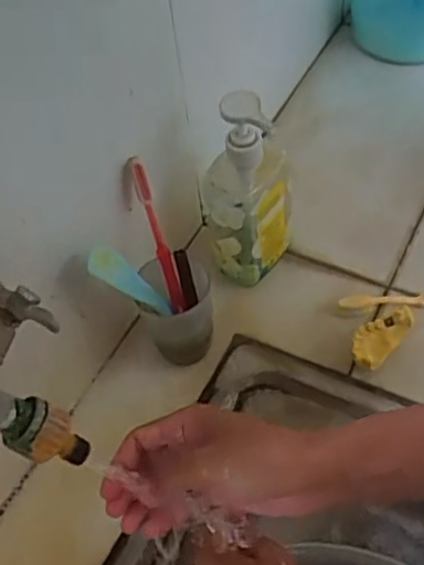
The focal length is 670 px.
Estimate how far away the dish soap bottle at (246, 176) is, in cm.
60.3
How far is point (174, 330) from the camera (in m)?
0.555
